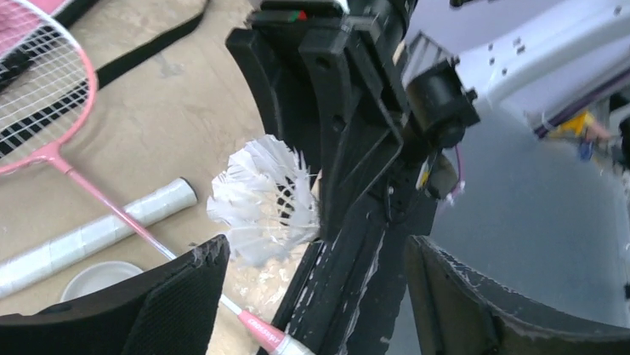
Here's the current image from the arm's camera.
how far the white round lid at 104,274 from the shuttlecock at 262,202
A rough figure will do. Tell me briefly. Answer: I'd say 207 mm.
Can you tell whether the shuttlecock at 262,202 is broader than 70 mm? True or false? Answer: false
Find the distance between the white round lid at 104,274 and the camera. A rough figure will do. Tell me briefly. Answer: Approximately 313 mm.
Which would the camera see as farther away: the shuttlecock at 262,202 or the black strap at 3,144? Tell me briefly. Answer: The black strap, I'd say.
